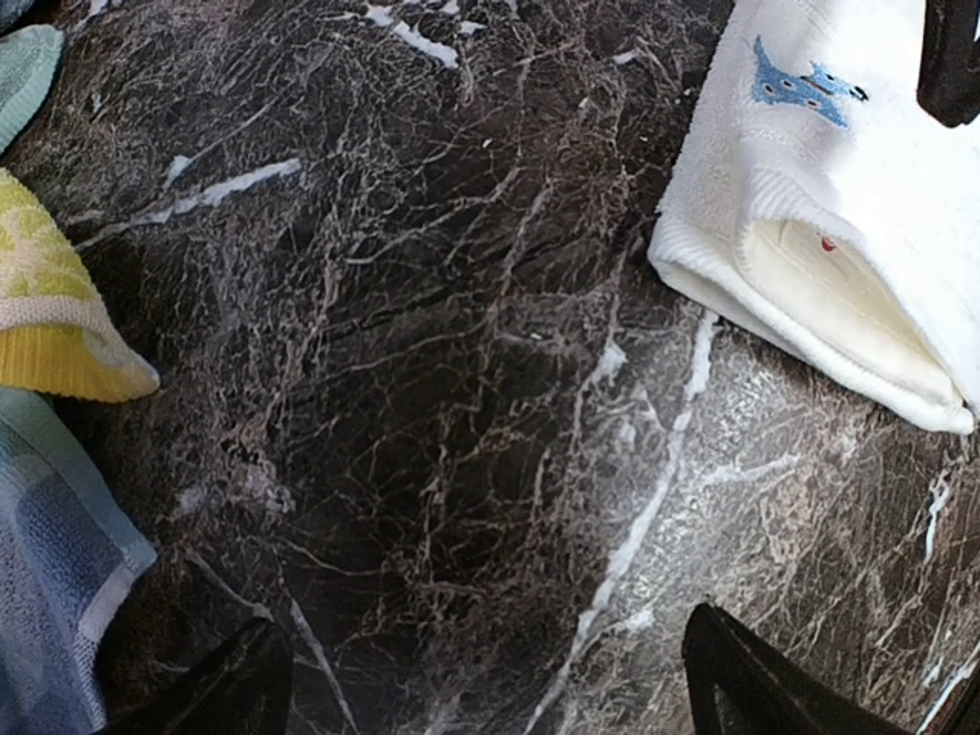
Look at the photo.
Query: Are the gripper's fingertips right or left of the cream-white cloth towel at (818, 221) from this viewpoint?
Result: left
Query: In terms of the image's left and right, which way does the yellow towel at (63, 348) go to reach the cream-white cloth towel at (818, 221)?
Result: right
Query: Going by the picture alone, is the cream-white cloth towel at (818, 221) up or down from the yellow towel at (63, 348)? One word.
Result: up
